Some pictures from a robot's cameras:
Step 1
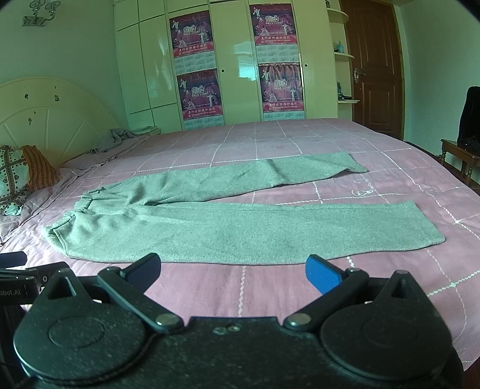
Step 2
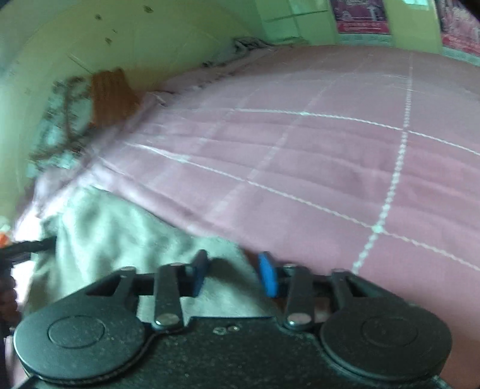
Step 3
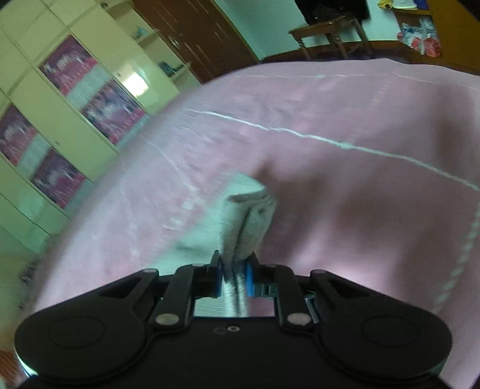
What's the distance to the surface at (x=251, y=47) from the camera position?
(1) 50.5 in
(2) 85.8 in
(2)
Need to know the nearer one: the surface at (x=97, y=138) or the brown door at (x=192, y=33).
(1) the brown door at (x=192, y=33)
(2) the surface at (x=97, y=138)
(2)
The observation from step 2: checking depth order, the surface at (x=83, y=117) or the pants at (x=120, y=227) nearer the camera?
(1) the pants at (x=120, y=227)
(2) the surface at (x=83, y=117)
(1)
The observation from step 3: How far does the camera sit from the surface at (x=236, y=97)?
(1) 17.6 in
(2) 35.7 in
(1)
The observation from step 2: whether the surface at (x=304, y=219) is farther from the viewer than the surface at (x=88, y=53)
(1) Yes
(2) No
(2)
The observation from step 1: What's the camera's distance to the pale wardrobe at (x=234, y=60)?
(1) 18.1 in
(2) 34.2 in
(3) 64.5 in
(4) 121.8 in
(3)
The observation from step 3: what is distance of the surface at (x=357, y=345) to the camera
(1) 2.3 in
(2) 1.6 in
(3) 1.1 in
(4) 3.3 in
(2)
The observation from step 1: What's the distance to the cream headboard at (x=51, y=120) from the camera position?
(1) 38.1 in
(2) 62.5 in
(1)
